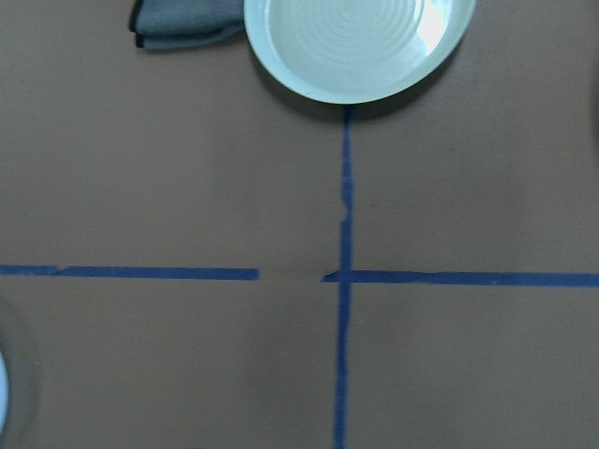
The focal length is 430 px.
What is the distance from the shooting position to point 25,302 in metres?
0.41

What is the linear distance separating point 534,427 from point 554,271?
0.12m

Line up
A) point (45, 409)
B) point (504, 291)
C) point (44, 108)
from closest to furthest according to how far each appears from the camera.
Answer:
1. point (504, 291)
2. point (45, 409)
3. point (44, 108)

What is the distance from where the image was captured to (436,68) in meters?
0.35

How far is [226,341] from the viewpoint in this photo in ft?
1.21

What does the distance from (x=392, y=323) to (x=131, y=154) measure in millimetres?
276

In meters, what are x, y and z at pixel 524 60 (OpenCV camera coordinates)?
(0.176, -0.128, 0.340)

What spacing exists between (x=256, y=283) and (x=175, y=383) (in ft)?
0.37

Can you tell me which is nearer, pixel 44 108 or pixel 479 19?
pixel 479 19

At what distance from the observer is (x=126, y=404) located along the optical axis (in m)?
0.38

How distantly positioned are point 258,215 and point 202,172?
0.215 feet

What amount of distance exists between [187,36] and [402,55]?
193mm

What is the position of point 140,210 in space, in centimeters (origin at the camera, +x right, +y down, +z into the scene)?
(-14.5, -1.1, 39.4)

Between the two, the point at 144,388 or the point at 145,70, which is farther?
the point at 145,70

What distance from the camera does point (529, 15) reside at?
1.123 ft

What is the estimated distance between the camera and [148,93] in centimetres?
40.2

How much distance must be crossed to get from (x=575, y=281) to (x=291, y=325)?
21.8 cm

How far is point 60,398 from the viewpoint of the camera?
0.39 metres

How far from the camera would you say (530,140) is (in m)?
0.34

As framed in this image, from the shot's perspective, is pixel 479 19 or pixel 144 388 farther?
pixel 144 388

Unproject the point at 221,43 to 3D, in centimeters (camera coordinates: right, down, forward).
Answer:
(-7.2, -16.3, 39.2)

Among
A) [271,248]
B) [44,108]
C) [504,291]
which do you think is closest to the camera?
[504,291]

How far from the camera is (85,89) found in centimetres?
41.6
